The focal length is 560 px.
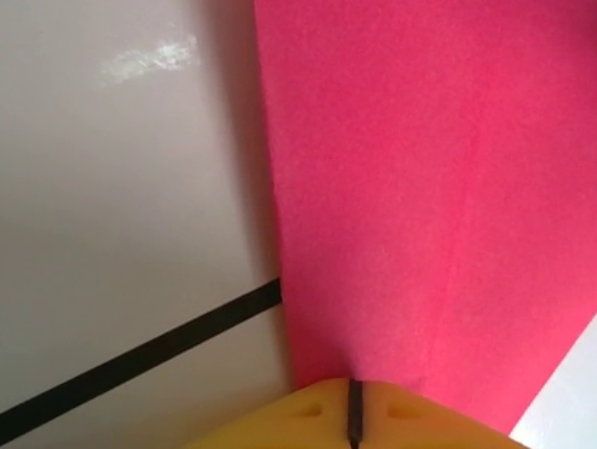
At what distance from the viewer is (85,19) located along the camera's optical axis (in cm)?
6.4

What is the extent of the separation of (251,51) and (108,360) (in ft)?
0.145

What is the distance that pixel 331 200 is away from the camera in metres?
0.081

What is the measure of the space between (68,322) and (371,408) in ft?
0.138

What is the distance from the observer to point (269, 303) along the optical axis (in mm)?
85

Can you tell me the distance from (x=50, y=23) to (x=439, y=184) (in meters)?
0.058

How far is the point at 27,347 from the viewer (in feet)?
0.228

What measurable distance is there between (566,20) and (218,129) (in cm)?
6.5

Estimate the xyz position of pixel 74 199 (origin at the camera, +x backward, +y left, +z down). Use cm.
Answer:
(-6.8, 2.6, -0.3)

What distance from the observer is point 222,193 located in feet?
0.252

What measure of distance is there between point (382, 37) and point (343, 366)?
5.1 centimetres

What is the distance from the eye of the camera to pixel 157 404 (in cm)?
7.9

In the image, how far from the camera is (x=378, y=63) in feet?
0.259

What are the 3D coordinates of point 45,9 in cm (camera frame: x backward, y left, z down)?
(-6.2, 2.7, -2.3)

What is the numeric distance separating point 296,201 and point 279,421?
0.030 meters

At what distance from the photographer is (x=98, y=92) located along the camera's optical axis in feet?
0.219

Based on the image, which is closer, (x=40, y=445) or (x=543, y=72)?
(x=40, y=445)

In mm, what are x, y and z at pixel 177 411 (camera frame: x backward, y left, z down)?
(-81, 17, 26)

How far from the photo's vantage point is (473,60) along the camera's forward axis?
8.7cm

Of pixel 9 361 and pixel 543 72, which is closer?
pixel 9 361

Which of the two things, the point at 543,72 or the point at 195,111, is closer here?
the point at 195,111
